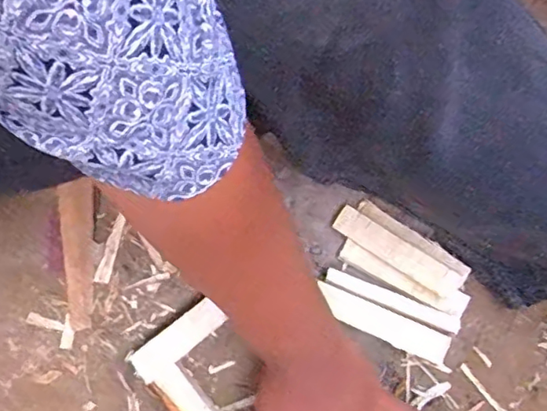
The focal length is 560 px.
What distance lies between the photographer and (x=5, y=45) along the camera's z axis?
0.180 metres

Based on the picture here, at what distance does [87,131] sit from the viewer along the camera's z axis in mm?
217

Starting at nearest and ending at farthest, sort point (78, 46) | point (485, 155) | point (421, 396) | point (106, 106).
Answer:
point (78, 46) → point (106, 106) → point (485, 155) → point (421, 396)

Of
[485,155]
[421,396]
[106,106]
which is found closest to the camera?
[106,106]

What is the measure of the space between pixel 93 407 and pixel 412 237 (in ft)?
1.079

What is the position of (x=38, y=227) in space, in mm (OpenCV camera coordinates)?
(-226, 21, 537)

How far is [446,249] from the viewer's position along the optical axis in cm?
52.7

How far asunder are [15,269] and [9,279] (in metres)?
0.010

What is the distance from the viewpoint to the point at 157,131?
223 millimetres

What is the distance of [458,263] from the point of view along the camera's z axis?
512mm

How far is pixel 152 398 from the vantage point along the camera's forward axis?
500 mm

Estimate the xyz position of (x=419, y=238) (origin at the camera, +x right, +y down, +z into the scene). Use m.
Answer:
(0.136, 0.030, 0.523)

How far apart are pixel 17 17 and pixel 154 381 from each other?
0.359m

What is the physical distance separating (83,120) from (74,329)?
356 millimetres

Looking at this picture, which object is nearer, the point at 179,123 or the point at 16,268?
the point at 179,123

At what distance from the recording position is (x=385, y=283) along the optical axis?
520mm

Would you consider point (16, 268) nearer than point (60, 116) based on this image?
No

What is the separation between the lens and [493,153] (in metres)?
0.370

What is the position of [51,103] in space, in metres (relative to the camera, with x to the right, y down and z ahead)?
(-0.080, -0.037, 0.202)

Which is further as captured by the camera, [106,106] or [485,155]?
[485,155]

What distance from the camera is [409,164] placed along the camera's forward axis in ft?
1.295

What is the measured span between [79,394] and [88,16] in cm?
41.4

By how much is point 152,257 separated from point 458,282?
0.283 metres
